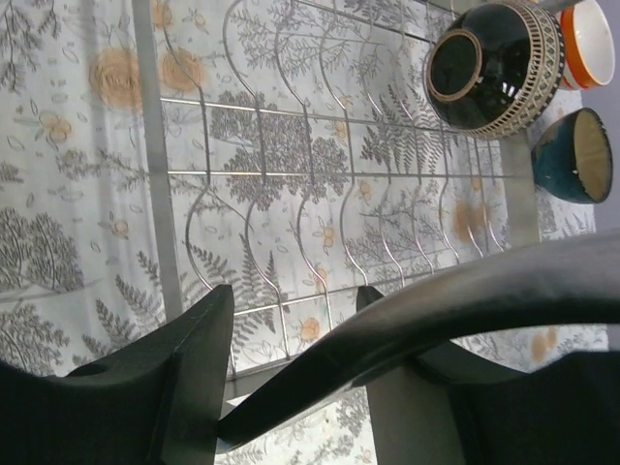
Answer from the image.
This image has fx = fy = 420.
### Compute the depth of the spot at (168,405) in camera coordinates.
around 7.1 centimetres

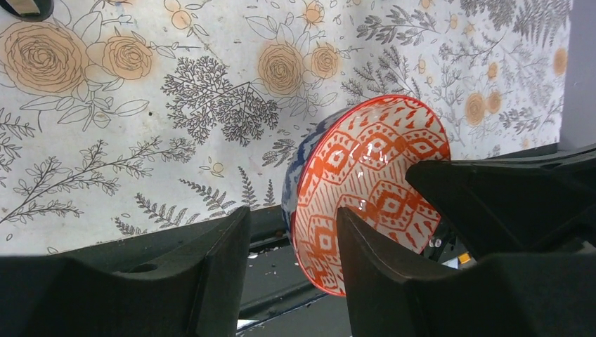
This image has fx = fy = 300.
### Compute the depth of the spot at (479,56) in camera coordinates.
around 35.5 centimetres

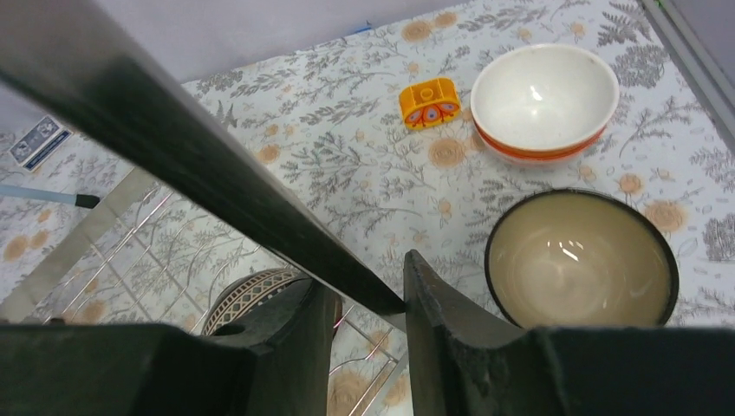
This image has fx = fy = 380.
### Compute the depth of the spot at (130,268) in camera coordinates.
around 45.6 centimetres

